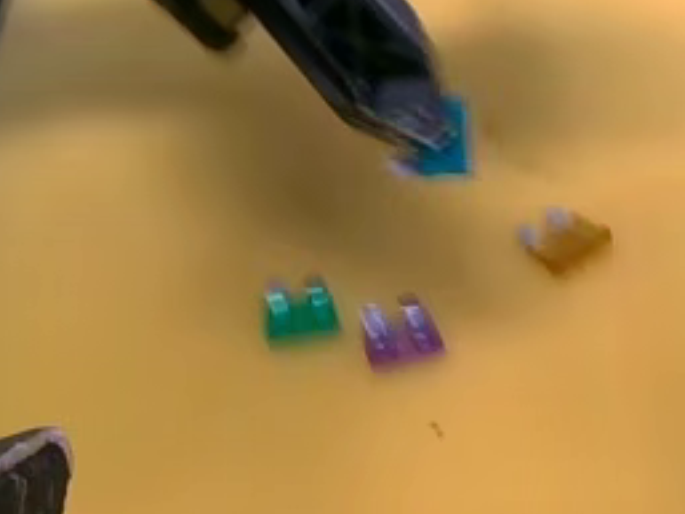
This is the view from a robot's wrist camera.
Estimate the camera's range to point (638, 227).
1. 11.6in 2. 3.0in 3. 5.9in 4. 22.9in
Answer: 1. 11.6in
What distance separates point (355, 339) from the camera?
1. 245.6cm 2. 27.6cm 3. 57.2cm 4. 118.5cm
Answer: 2. 27.6cm
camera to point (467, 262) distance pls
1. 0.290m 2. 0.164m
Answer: 1. 0.290m
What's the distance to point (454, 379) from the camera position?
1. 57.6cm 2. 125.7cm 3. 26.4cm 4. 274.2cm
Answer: 3. 26.4cm
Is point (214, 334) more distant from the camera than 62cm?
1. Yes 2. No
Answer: 2. No
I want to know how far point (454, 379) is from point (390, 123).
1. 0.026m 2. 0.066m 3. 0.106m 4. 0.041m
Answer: 2. 0.066m
